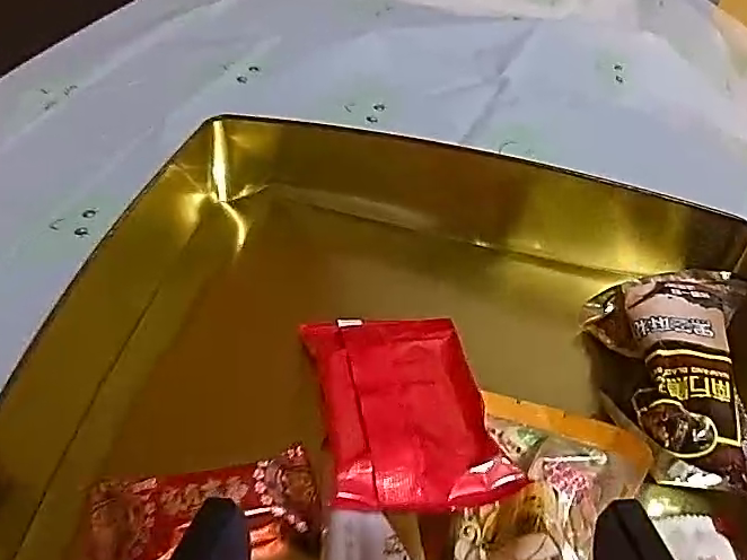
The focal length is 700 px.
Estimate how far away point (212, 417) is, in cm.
26.0
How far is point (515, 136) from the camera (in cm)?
42.7
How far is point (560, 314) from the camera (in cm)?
32.3
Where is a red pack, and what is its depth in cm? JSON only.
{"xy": [413, 444], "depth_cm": 21.9}
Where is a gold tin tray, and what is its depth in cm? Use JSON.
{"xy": [168, 362], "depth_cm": 27.5}
